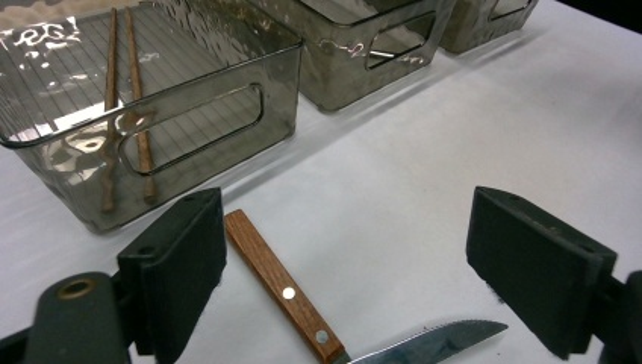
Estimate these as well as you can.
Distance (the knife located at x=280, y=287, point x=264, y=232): 0.040m.
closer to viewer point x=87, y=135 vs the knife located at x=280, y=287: Point x=87, y=135.
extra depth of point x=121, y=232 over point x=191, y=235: 0.116m.
